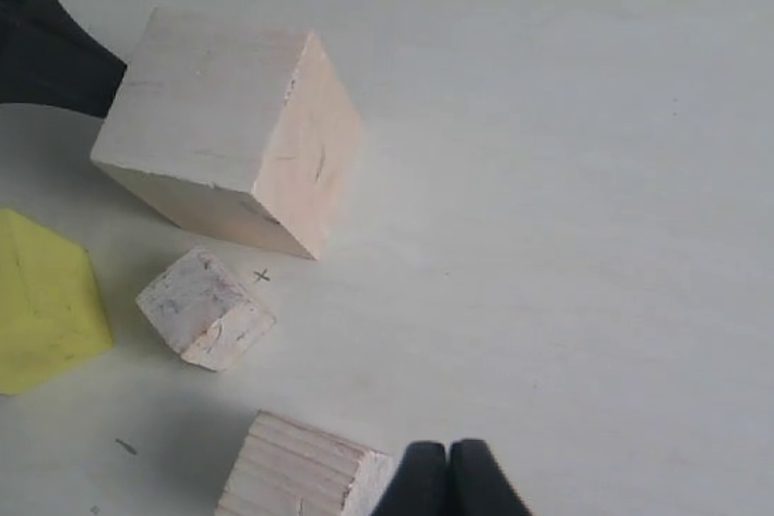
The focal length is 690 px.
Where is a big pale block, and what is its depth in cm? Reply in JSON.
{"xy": [216, 123], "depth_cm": 29.1}
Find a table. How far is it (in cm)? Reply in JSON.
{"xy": [667, 271], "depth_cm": 32.4}
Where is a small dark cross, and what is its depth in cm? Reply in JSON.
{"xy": [261, 277], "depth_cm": 35.9}
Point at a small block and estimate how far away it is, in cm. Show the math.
Location: (202, 312)
Opposite edges: (165, 270), (242, 352)
Apparent size = sqrt((242 - 165)**2 + (352 - 270)**2) = 112 px
True size ~ 5.3 cm
Depth = focal length * true size / apparent size = 690 * 5.3 / 112 = 32.7 cm
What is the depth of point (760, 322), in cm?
31.0
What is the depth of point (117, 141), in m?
0.30
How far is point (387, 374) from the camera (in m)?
0.33
